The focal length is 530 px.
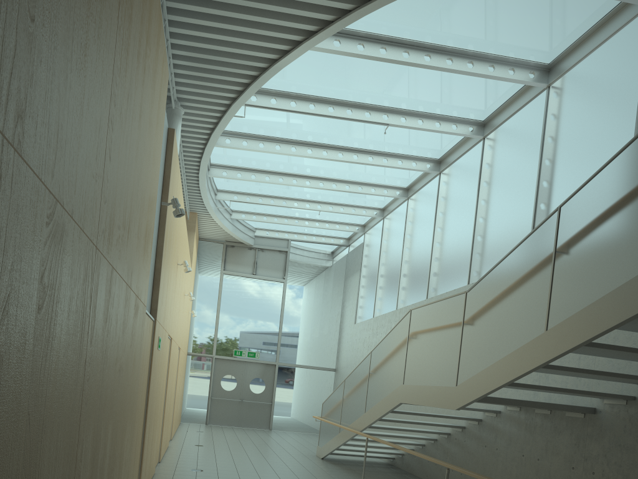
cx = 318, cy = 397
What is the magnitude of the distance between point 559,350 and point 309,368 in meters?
13.2

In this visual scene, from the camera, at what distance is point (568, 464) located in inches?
238

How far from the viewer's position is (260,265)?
16.6 metres

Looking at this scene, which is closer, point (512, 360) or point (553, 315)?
point (553, 315)

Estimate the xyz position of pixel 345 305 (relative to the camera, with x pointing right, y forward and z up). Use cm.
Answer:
(84, 1676, 292)

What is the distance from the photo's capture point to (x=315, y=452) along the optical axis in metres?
12.2

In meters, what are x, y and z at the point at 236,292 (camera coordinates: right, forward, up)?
(-2.57, 16.47, 3.27)

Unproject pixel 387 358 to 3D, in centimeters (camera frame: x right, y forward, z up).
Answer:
(101, 776, 57)

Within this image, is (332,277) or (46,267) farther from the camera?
(332,277)

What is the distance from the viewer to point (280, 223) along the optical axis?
1495 cm

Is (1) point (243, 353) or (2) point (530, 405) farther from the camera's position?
(1) point (243, 353)

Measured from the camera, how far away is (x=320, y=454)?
11.3m

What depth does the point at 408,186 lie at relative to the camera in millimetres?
11986

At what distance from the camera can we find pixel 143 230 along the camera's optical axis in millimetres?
4077

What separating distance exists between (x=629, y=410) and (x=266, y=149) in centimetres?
769

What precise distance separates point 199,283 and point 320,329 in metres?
4.04

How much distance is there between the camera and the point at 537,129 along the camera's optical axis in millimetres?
7357

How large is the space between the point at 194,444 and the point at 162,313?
5530mm

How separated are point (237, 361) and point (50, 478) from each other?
48.0ft

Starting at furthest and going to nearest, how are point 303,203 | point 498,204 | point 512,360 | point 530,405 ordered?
point 303,203, point 498,204, point 530,405, point 512,360

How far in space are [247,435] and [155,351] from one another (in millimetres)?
8755

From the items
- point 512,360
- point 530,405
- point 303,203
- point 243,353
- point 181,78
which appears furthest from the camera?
point 243,353

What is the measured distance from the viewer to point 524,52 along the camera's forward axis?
268 inches
